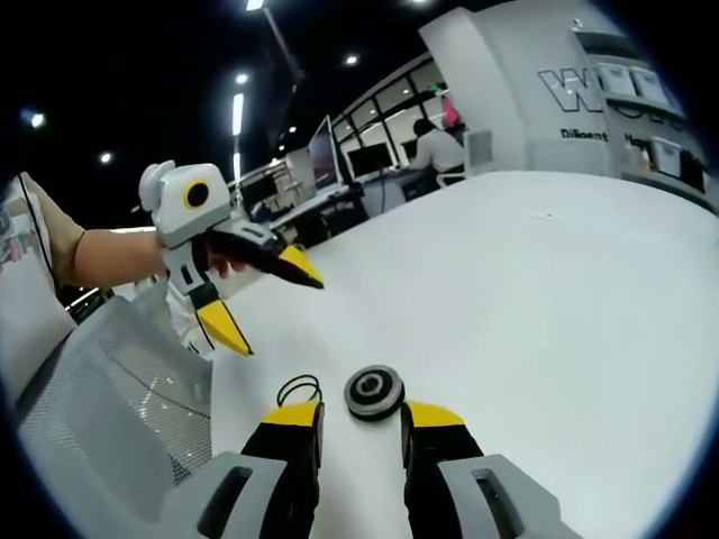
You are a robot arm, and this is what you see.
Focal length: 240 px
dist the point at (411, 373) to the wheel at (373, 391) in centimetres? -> 4.1 centimetres
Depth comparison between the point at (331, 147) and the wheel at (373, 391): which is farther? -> the point at (331, 147)
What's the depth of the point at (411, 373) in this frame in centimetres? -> 17.5 centimetres
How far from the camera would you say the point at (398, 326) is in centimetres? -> 23.2 centimetres
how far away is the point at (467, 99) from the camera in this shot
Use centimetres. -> 146.9 centimetres
